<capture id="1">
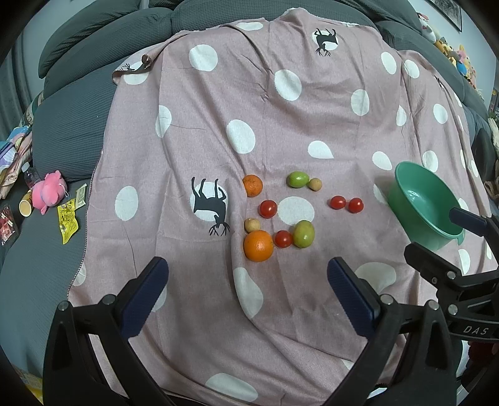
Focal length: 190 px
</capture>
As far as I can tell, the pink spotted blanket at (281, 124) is 15.9 inches from the camera.
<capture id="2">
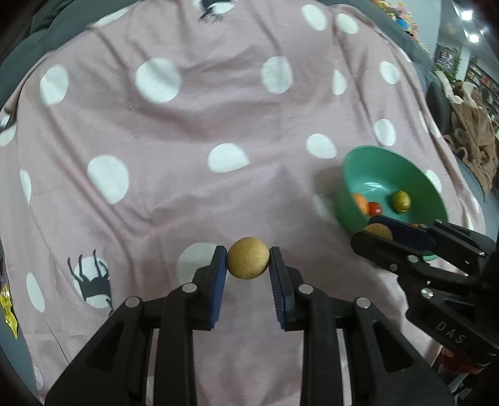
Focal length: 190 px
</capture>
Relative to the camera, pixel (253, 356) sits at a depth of 6.2 inches.
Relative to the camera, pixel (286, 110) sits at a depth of 13.2 inches.
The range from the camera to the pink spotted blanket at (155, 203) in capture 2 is 9.8 inches.
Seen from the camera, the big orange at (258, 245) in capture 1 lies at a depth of 10.1 inches.
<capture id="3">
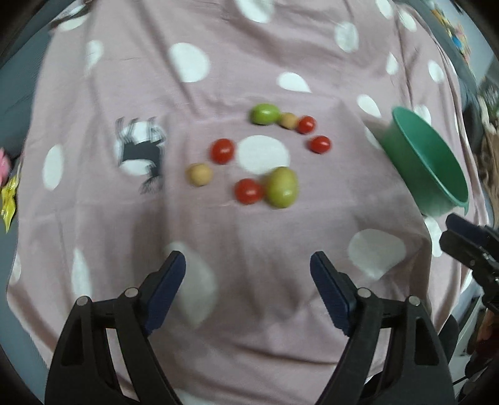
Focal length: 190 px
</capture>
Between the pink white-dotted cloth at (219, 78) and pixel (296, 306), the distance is 12.0 inches.
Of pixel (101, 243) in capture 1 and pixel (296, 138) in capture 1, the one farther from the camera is pixel (296, 138) in capture 1.
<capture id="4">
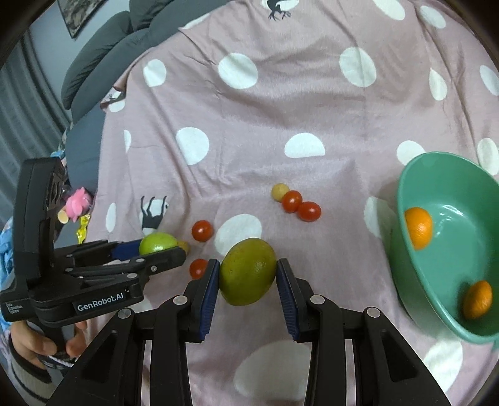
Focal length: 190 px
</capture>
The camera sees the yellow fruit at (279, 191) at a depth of 10.3 inches.
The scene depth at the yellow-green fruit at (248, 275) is 4.3 inches.
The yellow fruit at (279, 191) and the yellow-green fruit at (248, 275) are 6.8 inches apart.
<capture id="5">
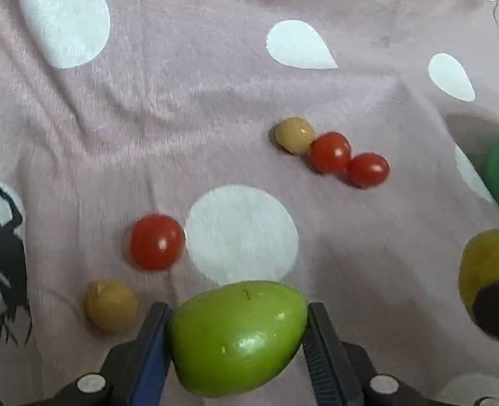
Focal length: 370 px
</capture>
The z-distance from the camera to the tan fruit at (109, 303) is 6.6 inches.
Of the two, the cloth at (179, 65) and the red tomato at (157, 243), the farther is the cloth.
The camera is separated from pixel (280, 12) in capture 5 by 11.7 inches.
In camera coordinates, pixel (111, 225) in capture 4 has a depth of 14.4 inches.
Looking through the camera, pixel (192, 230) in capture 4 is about 10.6 inches away.
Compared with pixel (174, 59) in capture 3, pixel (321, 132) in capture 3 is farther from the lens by 2.7 inches.
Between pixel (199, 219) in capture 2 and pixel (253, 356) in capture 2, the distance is 7.8 inches.
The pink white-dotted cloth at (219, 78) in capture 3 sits 9.6 inches from the camera.
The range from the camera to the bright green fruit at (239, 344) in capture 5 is 3.6 inches.
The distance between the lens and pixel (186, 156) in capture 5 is 9.9 inches.
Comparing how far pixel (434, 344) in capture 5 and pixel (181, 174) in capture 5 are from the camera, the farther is pixel (181, 174) in capture 5.
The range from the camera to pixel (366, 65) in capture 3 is 11.9 inches.
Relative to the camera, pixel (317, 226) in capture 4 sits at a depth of 8.8 inches.
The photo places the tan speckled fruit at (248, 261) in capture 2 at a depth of 4.1 inches.
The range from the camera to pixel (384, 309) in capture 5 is 8.1 inches.
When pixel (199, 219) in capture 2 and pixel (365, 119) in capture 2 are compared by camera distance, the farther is pixel (365, 119) in capture 2.
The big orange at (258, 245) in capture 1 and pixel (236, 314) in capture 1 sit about 3.9 inches from each other.
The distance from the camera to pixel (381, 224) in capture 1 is 11.2 inches.
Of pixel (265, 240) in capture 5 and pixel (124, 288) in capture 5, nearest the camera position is pixel (124, 288) in capture 5.
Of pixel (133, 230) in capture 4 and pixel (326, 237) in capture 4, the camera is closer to pixel (326, 237) in capture 4.
